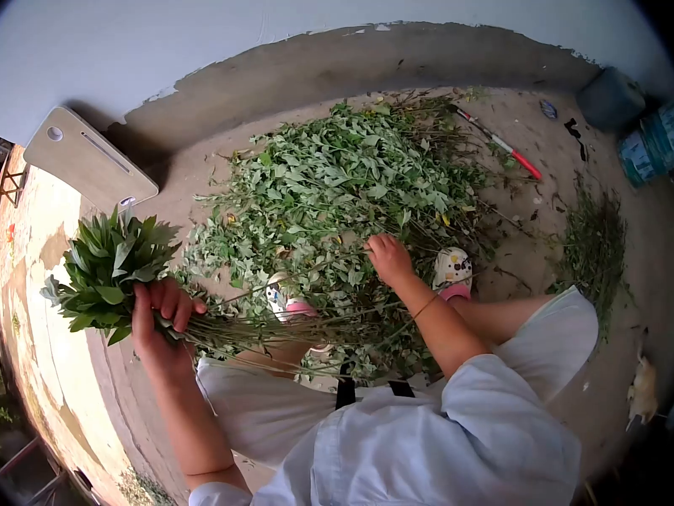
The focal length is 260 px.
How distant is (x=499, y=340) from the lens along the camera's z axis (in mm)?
416

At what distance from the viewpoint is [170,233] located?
21.8 centimetres

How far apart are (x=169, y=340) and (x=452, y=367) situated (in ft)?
1.185

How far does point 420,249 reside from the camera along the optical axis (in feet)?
2.281

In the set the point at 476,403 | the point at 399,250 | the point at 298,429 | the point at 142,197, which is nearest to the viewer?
the point at 476,403

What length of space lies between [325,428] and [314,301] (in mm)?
424

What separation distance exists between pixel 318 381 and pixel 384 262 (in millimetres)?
467

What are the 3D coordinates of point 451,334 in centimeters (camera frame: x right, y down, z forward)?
(16.7, 11.8, 33.4)

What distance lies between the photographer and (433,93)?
73.3 centimetres

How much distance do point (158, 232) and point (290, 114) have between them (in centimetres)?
73.4

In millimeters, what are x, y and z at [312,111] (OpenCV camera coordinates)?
(-80, -481, 784)

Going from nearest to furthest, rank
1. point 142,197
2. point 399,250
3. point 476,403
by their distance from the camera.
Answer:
point 476,403, point 399,250, point 142,197

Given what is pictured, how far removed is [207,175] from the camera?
79.3cm

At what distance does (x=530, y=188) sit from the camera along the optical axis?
2.222 ft

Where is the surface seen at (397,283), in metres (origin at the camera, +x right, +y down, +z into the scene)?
(0.114, 0.057, 0.474)

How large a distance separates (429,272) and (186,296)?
619mm

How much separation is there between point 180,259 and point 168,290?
0.690 metres

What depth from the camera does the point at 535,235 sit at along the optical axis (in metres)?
0.642

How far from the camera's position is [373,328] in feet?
2.235

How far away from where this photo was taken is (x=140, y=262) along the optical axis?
0.183 meters

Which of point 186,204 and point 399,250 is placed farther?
point 186,204

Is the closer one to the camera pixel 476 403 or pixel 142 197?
pixel 476 403
